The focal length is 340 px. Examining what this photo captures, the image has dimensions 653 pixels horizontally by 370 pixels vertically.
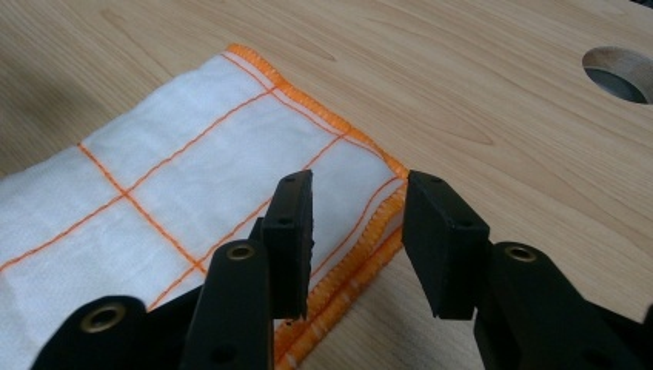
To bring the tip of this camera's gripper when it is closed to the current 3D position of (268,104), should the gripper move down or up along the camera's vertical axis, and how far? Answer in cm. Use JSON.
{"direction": "up", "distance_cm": 4.7}

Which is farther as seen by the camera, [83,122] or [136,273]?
[83,122]

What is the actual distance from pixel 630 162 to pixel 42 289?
0.869 ft

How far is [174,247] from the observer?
0.134 m

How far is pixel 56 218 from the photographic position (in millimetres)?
138

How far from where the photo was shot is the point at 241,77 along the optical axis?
0.569 feet

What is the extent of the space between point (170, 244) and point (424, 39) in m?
0.186

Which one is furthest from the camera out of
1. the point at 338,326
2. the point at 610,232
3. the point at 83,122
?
the point at 83,122

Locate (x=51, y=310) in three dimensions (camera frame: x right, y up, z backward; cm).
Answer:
(-9.9, -4.6, -12.0)

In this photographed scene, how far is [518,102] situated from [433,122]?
53mm

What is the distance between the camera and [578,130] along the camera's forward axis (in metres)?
0.175

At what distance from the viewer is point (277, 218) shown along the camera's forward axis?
7.5 cm

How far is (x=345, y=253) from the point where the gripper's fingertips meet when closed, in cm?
3.1

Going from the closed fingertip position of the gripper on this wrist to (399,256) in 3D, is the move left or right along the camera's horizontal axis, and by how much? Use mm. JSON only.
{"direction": "right", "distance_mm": 21}

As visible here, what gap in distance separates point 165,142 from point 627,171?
0.736 ft

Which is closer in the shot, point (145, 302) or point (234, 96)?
point (145, 302)

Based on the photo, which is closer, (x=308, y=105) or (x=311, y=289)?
(x=311, y=289)

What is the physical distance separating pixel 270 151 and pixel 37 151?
11.0 centimetres

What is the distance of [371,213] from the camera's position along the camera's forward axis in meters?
0.144

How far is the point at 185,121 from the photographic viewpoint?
16.5cm

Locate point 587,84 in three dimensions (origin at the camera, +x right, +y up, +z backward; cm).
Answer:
(15.2, 5.9, -19.4)

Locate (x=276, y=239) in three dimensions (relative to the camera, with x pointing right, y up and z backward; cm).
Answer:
(-1.1, -1.2, -7.2)

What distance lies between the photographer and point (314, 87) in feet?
0.604

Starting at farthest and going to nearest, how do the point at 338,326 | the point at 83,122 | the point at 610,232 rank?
the point at 83,122, the point at 610,232, the point at 338,326

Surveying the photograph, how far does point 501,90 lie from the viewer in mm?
189

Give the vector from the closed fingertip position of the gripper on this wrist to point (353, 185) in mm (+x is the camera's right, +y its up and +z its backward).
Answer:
(4, 6, -39)

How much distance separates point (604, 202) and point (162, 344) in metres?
0.184
